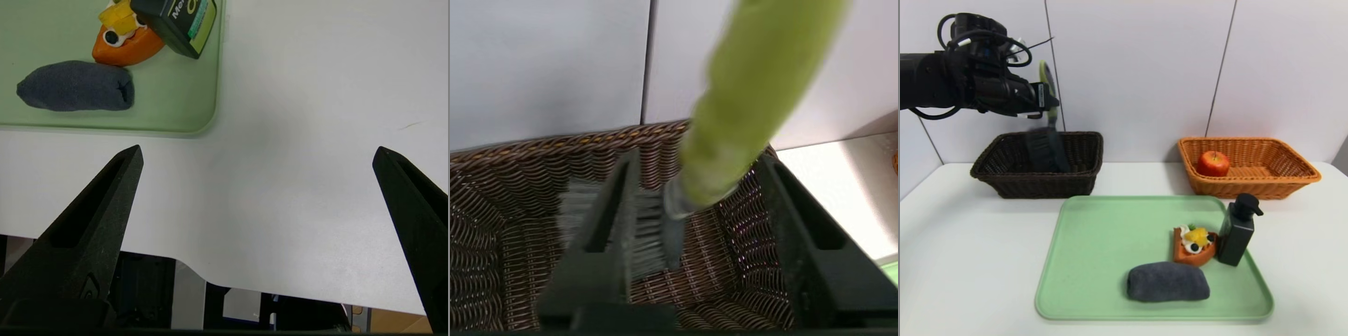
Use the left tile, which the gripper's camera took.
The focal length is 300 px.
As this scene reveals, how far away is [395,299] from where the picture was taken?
0.299m

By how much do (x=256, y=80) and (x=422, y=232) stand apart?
27.7 centimetres

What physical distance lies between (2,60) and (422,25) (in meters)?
0.514

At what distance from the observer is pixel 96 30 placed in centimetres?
38.1

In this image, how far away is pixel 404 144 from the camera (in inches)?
11.84

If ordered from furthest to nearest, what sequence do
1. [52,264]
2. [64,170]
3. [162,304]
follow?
1. [162,304]
2. [64,170]
3. [52,264]

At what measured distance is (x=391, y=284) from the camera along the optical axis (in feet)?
0.985

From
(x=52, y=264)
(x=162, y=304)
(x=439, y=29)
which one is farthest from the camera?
(x=162, y=304)

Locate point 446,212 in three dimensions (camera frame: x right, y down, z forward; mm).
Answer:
(64, 13, 85)

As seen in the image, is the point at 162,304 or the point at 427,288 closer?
the point at 427,288

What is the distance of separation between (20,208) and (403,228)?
1.475ft

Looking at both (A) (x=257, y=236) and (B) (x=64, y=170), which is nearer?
(A) (x=257, y=236)

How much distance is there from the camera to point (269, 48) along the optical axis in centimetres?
33.4

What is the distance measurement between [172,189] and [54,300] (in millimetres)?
296

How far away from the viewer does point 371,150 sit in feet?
1.010

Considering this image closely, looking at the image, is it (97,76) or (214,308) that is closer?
(97,76)

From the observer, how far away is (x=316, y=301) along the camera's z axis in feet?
1.075

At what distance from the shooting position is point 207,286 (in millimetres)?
414

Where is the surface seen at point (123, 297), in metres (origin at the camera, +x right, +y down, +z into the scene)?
(-0.158, 0.205, 0.478)

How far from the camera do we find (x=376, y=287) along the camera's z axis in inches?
11.93

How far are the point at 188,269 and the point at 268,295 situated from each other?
13.2cm

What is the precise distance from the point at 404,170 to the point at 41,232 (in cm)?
42.7

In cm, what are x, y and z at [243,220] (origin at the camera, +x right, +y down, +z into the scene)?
(2.2, 5.9, 33.6)
